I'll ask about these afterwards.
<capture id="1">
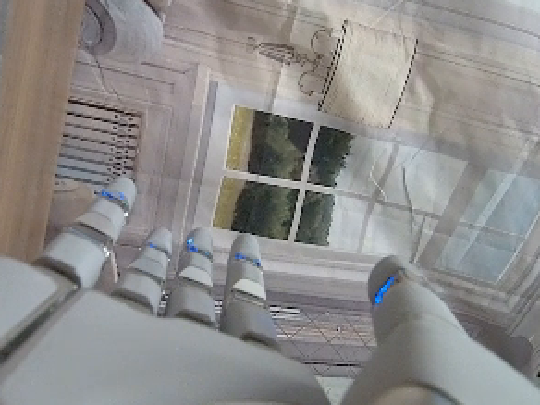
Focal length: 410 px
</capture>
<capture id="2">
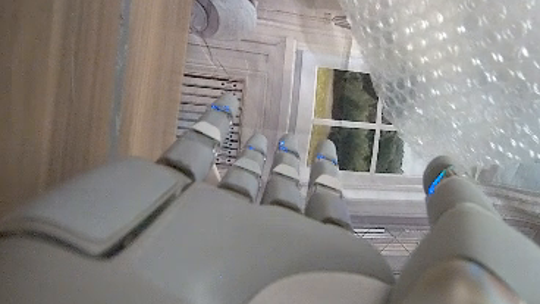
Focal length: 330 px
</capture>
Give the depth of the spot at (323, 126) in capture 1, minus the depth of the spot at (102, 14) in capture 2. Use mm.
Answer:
405
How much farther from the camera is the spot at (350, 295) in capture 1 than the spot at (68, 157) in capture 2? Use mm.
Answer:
493
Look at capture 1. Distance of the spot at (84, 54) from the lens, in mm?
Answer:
492
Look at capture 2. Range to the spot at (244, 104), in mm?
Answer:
539
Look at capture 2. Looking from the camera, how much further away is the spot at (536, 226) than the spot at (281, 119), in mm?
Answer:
98
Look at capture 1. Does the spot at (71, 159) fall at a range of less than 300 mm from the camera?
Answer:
No
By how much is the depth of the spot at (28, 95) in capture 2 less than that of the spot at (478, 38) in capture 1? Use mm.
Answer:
441
